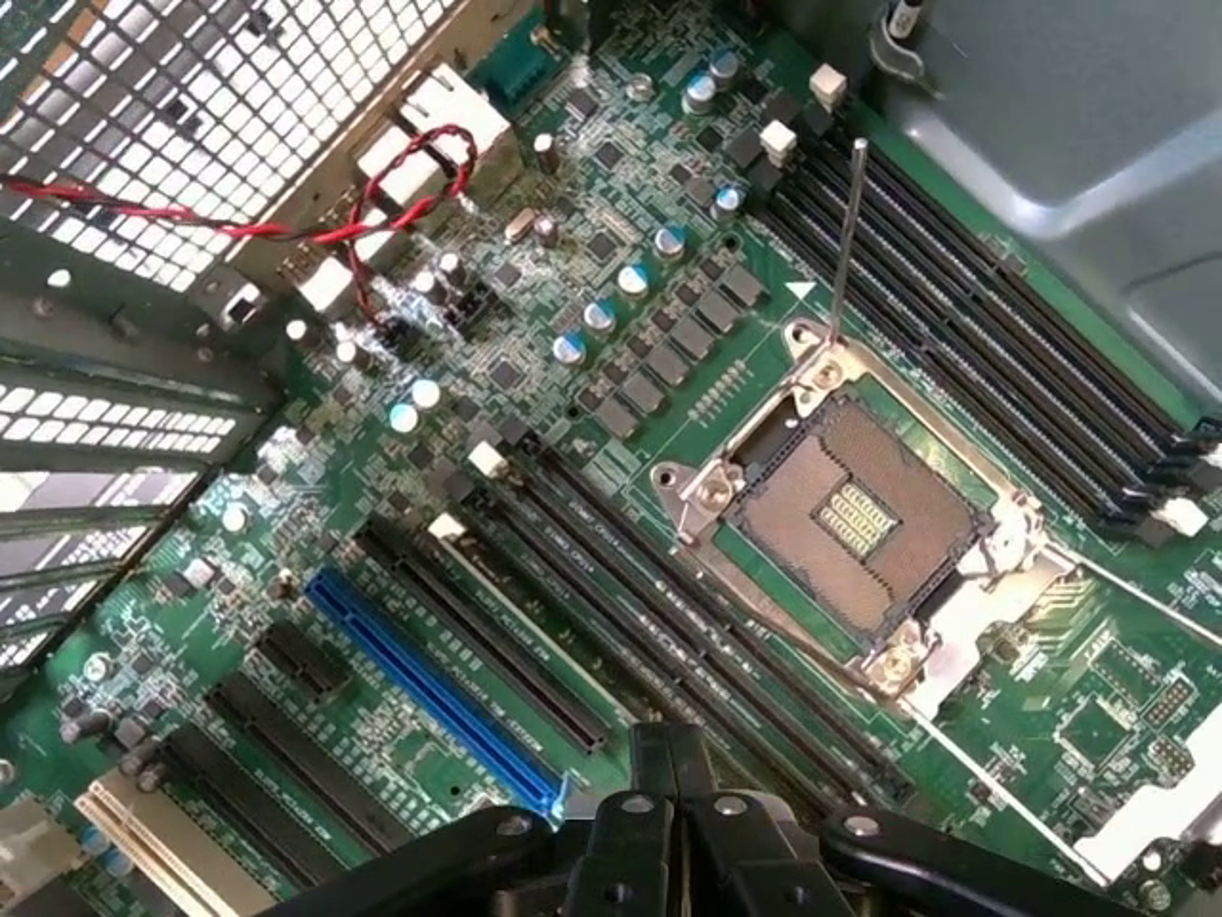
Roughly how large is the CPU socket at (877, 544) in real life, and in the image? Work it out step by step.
Actual size ~ 8.8 cm
Opposite edges: (743, 420), (978, 638)
Apparent size = sqrt((978 - 743)**2 + (638 - 420)**2) = 321 px
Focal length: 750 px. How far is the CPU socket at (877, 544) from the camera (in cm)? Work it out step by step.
Distance = focal length * actual size / apparent size = 750 * 8.8 / 321 = 20.6 cm
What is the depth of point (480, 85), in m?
0.208
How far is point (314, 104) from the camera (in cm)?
16.7
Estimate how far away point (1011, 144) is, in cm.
19.7
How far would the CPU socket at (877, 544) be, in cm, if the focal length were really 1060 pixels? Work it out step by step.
Distance = focal length * actual size / apparent size = 1060 * 8.8 / 321 = 29.1 cm
